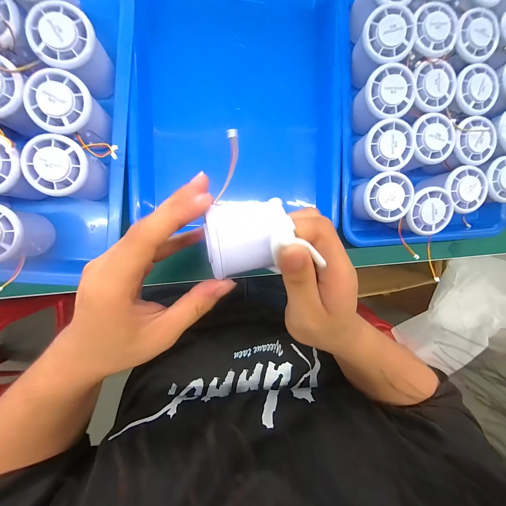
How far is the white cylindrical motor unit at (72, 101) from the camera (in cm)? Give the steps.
Endpoints: (23, 94), (110, 118)
True size ≈ 9.1 cm
Apparent size = √((110 - 23)² + (118 - 94)²) = 90 px
Focal length ≈ 220 px
Distance from the camera = focal length × true size / apparent size = 220 × 9.1 / 90 = 22.2 cm
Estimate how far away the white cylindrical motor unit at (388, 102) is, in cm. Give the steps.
Endpoints: (406, 66), (355, 132)
True size ≈ 9.7 cm
Apparent size = √((406 - 355)² + (132 - 66)²) = 83 px
Distance from the camera = focal length × true size / apparent size = 220 × 9.7 / 83 = 25.7 cm
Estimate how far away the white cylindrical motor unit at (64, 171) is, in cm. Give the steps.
Endpoints: (20, 167), (106, 167)
True size ≈ 9.0 cm
Apparent size = 106 - 20 = 86 px
Distance from the camera = focal length × true size / apparent size = 220 × 9.0 / 86 = 23.0 cm
